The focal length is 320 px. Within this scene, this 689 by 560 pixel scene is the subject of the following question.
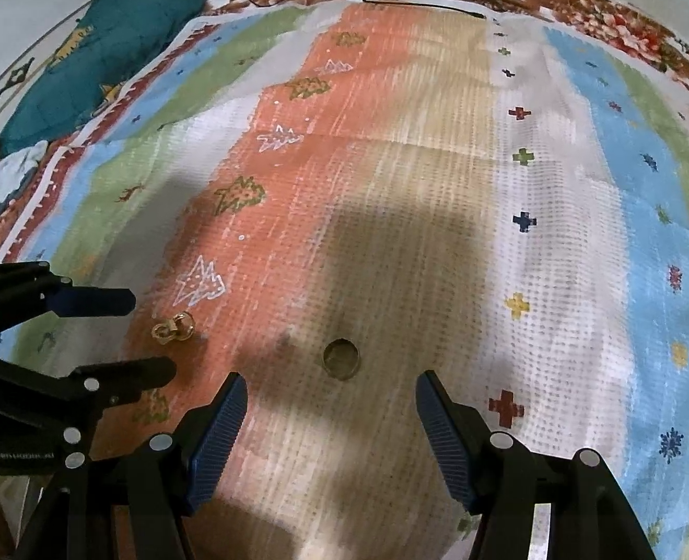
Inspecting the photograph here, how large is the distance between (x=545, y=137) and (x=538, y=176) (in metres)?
0.049

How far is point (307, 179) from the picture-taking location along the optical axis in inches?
8.37

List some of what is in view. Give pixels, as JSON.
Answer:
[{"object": "teal pillow", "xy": [101, 59]}, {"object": "small round ring", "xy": [340, 358]}]

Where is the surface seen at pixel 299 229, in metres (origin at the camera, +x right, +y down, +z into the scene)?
(-0.028, -0.031, 0.195)

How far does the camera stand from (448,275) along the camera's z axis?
169mm

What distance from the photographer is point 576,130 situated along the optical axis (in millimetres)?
199

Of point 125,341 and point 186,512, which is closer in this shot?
point 186,512

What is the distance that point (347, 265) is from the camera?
17.9cm

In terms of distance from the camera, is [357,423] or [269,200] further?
[269,200]

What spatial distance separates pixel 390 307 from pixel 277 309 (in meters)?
0.062

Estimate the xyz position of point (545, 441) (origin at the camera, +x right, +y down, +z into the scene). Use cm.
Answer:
(9.9, 7.6, 11.9)

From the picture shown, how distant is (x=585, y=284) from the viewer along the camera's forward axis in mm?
149

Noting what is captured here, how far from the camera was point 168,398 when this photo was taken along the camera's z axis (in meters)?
0.157

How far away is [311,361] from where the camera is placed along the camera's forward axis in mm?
158

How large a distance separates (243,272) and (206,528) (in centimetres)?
15.3

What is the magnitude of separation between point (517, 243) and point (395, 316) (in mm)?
88

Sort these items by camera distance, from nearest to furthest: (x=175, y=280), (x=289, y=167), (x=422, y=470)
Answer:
(x=422, y=470) < (x=175, y=280) < (x=289, y=167)

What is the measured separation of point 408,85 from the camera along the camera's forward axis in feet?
0.827
